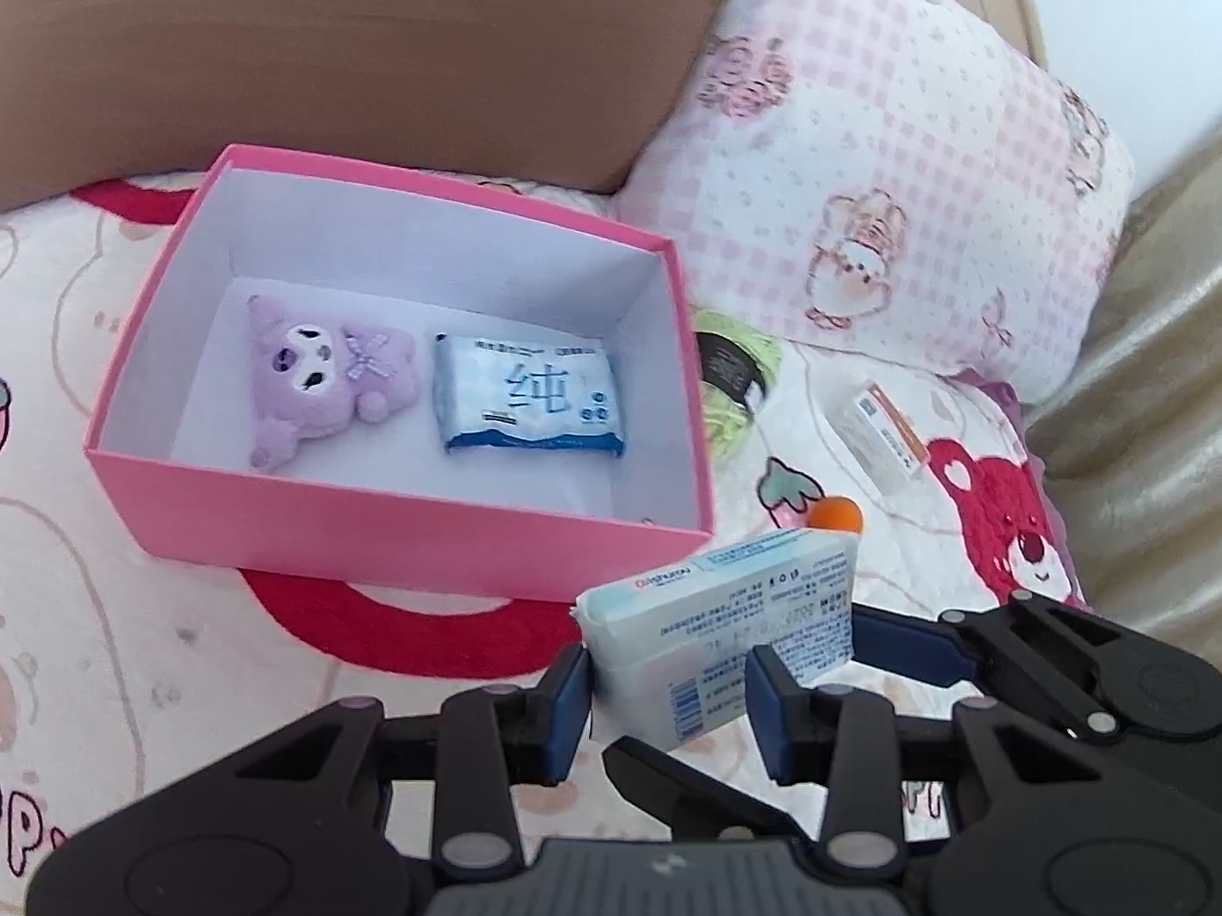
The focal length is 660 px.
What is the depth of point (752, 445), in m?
0.497
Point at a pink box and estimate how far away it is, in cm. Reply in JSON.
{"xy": [396, 528], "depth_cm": 26.5}
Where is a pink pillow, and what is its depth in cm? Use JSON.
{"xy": [880, 168], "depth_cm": 50.2}
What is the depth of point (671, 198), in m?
0.475
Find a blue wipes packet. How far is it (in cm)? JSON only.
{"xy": [528, 394], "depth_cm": 40.4}
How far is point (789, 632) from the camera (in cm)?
16.9
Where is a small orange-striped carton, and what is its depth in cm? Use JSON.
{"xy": [889, 418], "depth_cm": 54.3}
